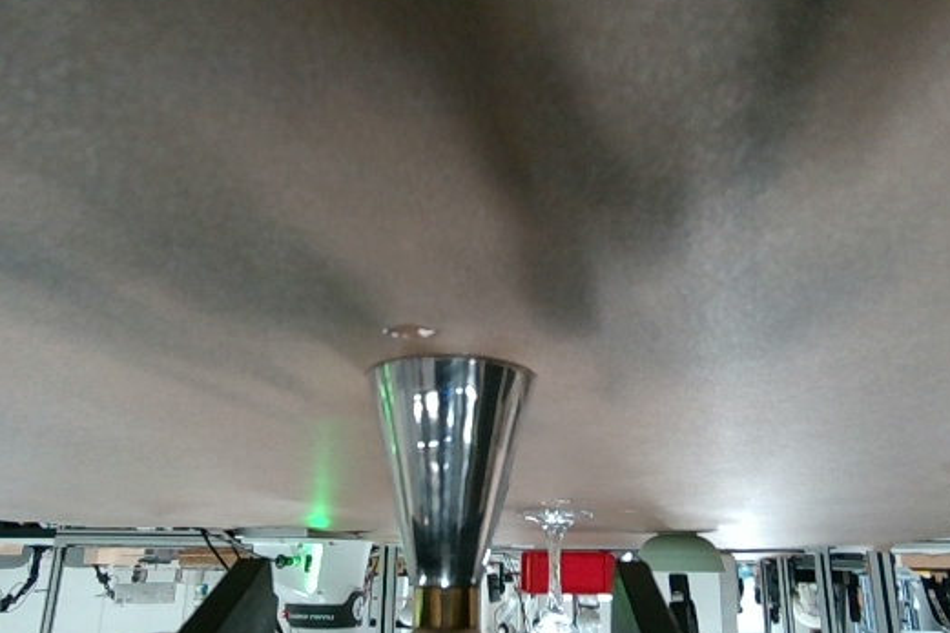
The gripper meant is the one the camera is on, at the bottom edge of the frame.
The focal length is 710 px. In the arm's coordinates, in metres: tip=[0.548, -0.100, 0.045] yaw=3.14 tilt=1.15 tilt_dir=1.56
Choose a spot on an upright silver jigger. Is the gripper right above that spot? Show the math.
Upright silver jigger: at (449, 446)
Going straight down, the gripper lands at: (443, 388)
Offset right in the image ≈ 0.003 m
Offset up in the image ≈ 0.020 m, after correcting for the viewing angle (in raw pixels, the point is below the landing spot)
Image right, in the arm's axes = (cos(yaw), sin(yaw)) = (cos(3.14), sin(3.14)) = (-1.000, 0.002)
Image up, in the arm's axes = (-sin(yaw), cos(yaw)) = (-0.002, -1.000)
Move = offset right × image right + offset up × image up = 0.003 × (-1.000, 0.002) + 0.020 × (-0.002, -1.000) = (-0.003, -0.020) m
New position = tip + move = (0.548, -0.100) + (-0.003, -0.020) = (0.545, -0.120) m
Length of the move = √((-0.003)² + (-0.020)²) = 0.02022 m
Lined up (within 0.02 m)? 0.02022 ≥ 0.02, so no
